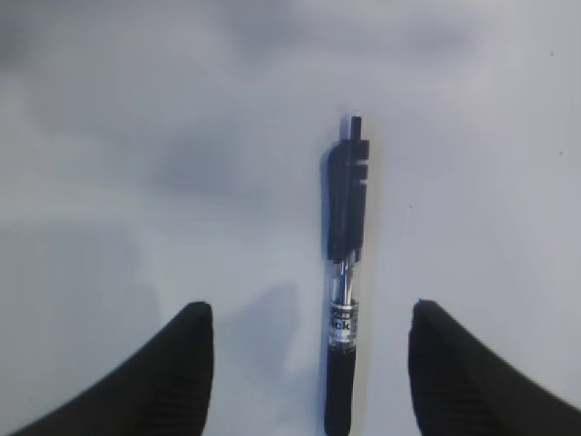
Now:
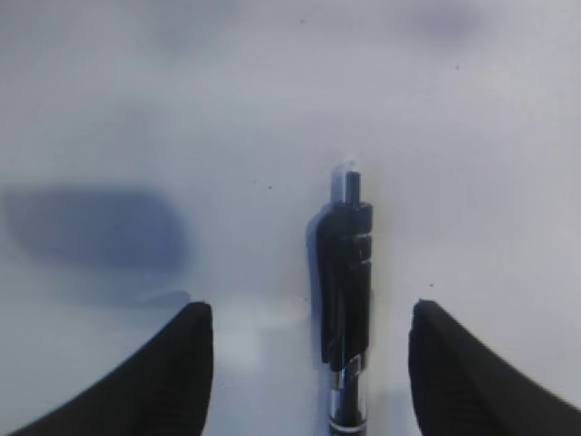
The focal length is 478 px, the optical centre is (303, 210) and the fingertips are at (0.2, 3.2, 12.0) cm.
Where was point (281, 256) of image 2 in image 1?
[300, 178]
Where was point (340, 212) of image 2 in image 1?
[346, 144]
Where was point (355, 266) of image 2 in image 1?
[355, 183]
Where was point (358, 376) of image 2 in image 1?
[353, 265]
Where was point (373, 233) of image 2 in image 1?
[369, 162]
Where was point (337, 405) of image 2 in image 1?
[337, 289]
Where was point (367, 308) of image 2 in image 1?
[363, 216]
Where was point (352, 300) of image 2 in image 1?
[351, 209]
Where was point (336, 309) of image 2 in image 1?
[340, 216]
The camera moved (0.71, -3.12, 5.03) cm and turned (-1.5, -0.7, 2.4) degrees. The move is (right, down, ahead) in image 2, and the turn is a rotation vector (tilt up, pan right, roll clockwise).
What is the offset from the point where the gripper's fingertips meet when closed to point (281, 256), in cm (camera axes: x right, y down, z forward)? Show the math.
Match in image 1: (300, 178)
Lens distortion: small
With the camera's turn undone = (300, 178) rotated by (1.5, 0.7, -2.4) degrees = (304, 165)
Parallax in y = 165 - 256 = -91 px
Pixels from centre = 165 - 210 = -45 px
Depth = (focal length × move down - pixels from centre × move ahead) / parallax = (478 × (-3.12) - (-45) × 5.03) / (-91) = (-1491.36 - (-226.35)) / (-91) = -1265.01 / (-91) = 13.9 cm
Right of the camera = (x - centre x) × depth / focal length = (281 - 303) × 13.9 / 478 = -0.6 cm
Down from the camera = (y - centre y) × depth / focal length = (256 - 210) × 13.9 / 478 = 1.3 cm
From the fingertips = (right, down, depth) - fingertips = (-0.6, 1.3, 13.9) - (0.2, 3.2, 12.0) = (-0.8, -1.9, 1.9) cm
Between the fingers? no
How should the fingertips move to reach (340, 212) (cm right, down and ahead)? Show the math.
Match in image 1: (346, 144)
Lens distortion: small
With the camera's turn undone = (346, 144) rotated by (1.5, 0.7, -2.4) degrees = (349, 129)
Parallax in y = 129 - 212 = -83 px
Pixels from centre = 129 - 210 = -81 px
Depth = (focal length × move down - pixels from centre × move ahead) / parallax = (478 × (-3.12) - (-81) × 5.03) / (-83) = (-1491.36 - (-407.43)) / (-83) = -1083.93 / (-83) = 13.1 cm
Right of the camera = (x - centre x) × depth / focal length = (340 - 303) × 13.1 / 478 = 1.0 cm
Down from the camera = (y - centre y) × depth / focal length = (212 - 210) × 13.1 / 478 = 0.1 cm
From the fingertips = (right, down, depth) - fingertips = (1.0, 0.1, 13.1) - (0.2, 3.2, 12.0) = (0.8, -3.1, 1.1) cm
Between the fingers? no
